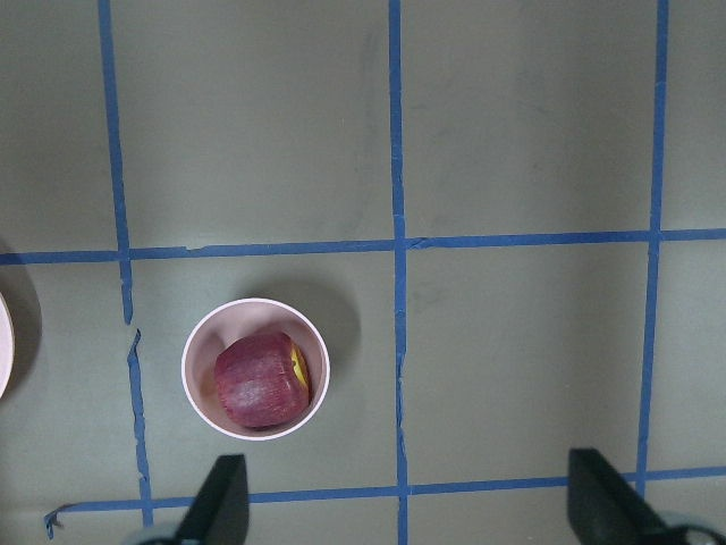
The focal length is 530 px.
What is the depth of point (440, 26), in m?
0.444
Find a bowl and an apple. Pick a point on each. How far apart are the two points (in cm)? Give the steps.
Bowl: at (201, 343), depth ≈ 43.6 cm
Apple: at (262, 380), depth ≈ 42.0 cm
Offset in the image plane ≈ 6.0 cm
Depth offset = 43.6 − 42.0 = 1.6 cm
Straight-line distance = √(offset in the image plane² + depth offset²) = √(6.0² + 1.6²) = 6.2 cm
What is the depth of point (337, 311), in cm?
47.7
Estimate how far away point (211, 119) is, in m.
0.446
